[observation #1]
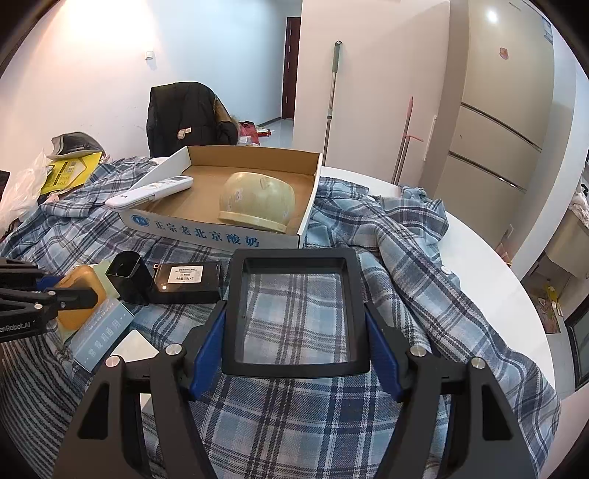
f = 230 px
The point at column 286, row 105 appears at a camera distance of 3.70 meters.
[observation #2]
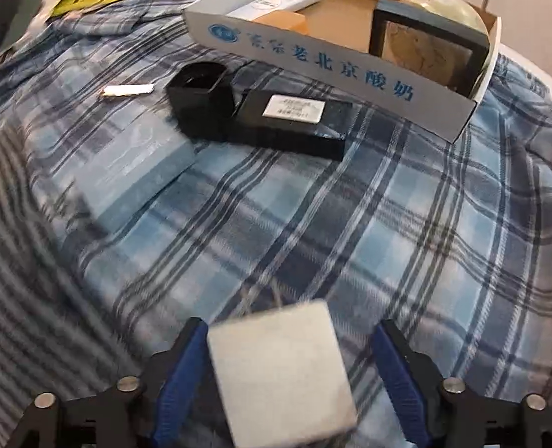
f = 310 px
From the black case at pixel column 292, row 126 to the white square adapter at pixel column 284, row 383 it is 0.12 meters.
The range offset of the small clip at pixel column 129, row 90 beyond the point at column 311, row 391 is 0.11 meters.
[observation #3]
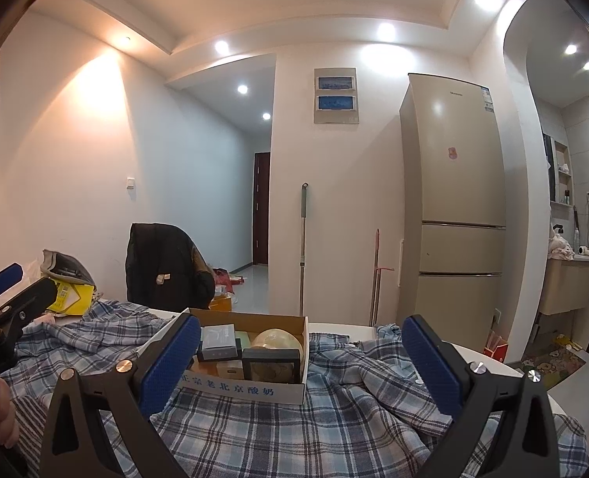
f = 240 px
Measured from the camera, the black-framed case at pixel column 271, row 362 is 0.25 meters away.
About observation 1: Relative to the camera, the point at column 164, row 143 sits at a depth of 1.21 meters.
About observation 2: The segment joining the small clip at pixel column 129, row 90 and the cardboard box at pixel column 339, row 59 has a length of 0.16 meters.
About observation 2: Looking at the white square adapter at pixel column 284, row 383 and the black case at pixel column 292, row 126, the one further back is the black case.
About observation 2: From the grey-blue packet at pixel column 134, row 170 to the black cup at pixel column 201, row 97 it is 0.05 meters.
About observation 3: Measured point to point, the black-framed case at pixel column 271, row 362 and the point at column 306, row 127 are 1.66 meters apart.
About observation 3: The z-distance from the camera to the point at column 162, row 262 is 1.37 meters.
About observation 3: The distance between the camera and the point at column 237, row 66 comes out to 1.79 meters.
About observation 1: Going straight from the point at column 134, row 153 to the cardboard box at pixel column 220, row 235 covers 1.99 meters.
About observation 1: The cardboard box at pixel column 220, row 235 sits 0.21 meters from the camera.
